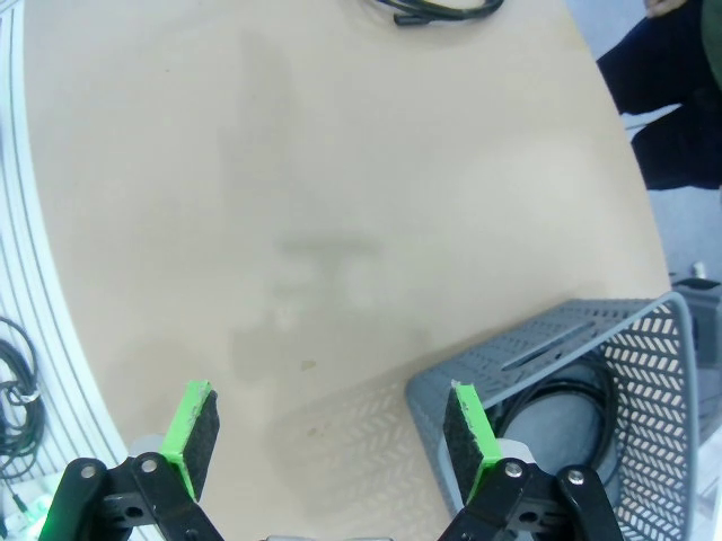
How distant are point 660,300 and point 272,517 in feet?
1.217

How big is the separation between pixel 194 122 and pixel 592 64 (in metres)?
0.421

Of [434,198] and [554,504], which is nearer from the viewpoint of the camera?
[554,504]

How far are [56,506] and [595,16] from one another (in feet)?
6.203

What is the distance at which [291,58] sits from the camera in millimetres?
323

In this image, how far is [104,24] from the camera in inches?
11.64

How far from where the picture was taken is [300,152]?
327mm

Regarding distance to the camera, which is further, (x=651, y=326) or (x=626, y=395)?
(x=626, y=395)

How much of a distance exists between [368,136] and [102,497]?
12.62 inches

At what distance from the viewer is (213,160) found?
0.317m

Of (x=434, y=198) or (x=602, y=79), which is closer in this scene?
(x=434, y=198)

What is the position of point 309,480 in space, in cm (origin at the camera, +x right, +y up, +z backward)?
(-4.6, -17.7, -33.3)

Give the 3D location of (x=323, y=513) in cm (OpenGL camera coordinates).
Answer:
(-3.5, -21.4, -33.6)

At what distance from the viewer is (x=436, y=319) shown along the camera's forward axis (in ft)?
1.134

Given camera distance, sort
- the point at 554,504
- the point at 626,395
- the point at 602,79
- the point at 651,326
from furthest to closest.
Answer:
the point at 602,79 > the point at 626,395 > the point at 651,326 > the point at 554,504

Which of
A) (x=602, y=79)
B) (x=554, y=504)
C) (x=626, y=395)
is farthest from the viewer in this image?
(x=602, y=79)

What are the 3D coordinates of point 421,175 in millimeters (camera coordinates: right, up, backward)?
(51, 90, -341)

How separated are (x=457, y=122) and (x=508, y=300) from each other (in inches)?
6.58

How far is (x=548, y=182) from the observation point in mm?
358

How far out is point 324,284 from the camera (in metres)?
0.332

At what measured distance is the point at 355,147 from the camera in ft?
1.092

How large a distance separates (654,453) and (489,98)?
1.269ft

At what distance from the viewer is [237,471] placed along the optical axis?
1.066 feet
